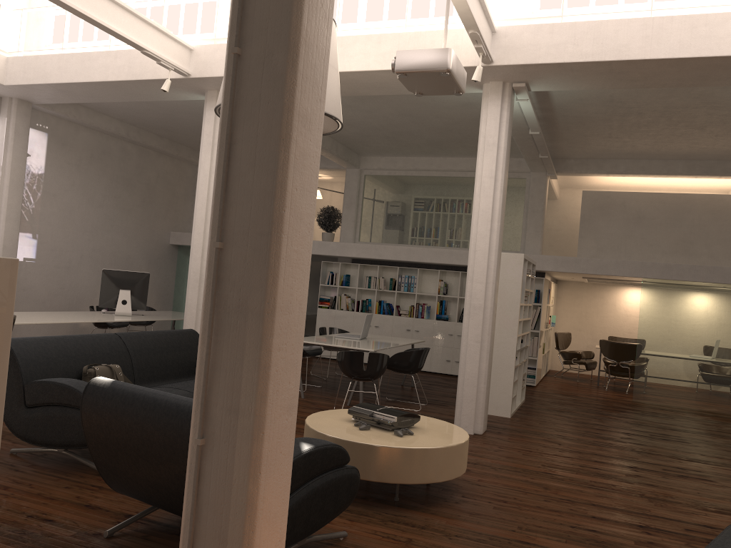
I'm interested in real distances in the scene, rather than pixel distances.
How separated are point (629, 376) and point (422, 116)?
25.6ft

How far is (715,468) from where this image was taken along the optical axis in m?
8.14

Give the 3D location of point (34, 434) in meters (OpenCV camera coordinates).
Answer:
(-3.06, 1.49, 5.85)

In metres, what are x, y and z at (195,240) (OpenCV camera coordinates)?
(-2.85, -0.57, 10.63)

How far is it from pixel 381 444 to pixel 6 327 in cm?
353

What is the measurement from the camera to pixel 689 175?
45.7 ft

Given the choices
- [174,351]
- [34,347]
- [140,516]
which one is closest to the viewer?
[140,516]

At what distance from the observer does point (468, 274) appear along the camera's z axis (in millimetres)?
9061

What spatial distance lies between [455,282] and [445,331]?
1.24 meters

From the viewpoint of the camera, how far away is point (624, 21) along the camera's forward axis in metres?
7.78

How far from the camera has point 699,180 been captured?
52.2ft

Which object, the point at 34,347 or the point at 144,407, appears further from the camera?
the point at 34,347

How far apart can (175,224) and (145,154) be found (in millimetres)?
2205

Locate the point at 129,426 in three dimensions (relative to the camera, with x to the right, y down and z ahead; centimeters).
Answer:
(-151, 98, 406)

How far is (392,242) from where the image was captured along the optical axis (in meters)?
16.4

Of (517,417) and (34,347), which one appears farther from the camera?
(517,417)

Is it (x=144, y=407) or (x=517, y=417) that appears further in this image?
(x=517, y=417)

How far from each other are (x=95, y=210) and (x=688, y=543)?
541 inches

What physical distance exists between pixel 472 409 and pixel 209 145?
6051 millimetres

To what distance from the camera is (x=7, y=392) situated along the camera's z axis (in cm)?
599

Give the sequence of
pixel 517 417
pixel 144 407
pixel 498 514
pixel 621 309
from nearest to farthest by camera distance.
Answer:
pixel 144 407
pixel 498 514
pixel 517 417
pixel 621 309

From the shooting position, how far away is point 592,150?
45.2 feet

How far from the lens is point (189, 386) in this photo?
24.1ft
